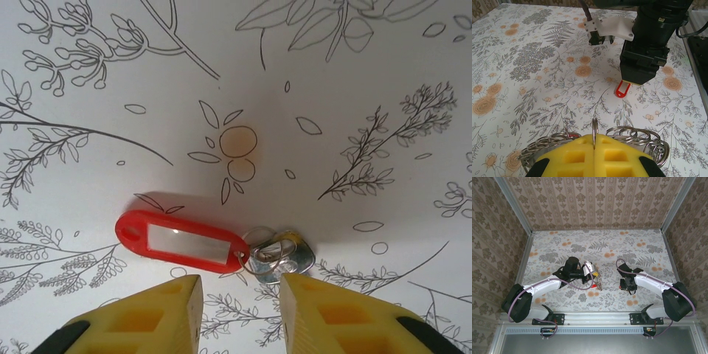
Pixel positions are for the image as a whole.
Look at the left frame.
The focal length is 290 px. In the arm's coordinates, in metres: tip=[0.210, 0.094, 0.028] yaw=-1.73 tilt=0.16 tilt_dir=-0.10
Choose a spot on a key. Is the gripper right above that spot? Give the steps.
Key: at (184, 242)
Going straight down, the gripper lands at: (241, 258)
Offset right in the picture ≈ -0.021 m
Offset up in the picture ≈ 0.007 m
Picture right, in the arm's axes = (cos(yaw), sin(yaw)) = (cos(-1.73), sin(-1.73)) = (-0.159, -0.987)
Picture up, in the arm's axes = (-sin(yaw), cos(yaw)) = (0.987, -0.159)
Move = offset right × picture right + offset up × picture up = -0.021 × (-0.159, -0.987) + 0.007 × (0.987, -0.159) = (0.010, 0.020) m
Goal = tip + move = (0.210, 0.094) + (0.010, 0.020) = (0.220, 0.114) m
Distance to move = √(0.010² + 0.020²) = 0.022 m
Lined up (within 0.02 m)? 0.022 ≥ 0.02, so no
